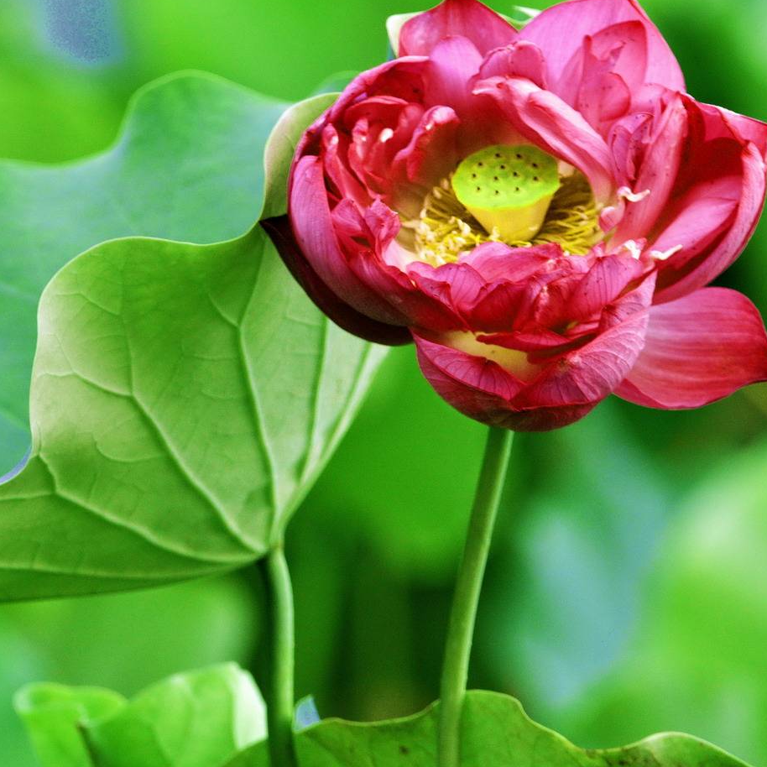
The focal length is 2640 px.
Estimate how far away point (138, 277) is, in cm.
79.5
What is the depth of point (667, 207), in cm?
75.2
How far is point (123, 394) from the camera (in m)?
0.813
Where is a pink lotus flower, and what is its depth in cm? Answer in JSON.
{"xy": [535, 214], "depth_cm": 76.8}
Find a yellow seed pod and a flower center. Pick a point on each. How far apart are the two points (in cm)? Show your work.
Yellow seed pod: at (508, 188), depth ≈ 76.5 cm
Flower center: at (505, 206), depth ≈ 76.4 cm
Gap in the image plane ≈ 0.5 cm
Depth gap = 76.5 − 76.4 = 0.1 cm
Total distance = √(gap in the image plane² + depth gap²) = √(0.5² + 0.1²) = 0.5 cm
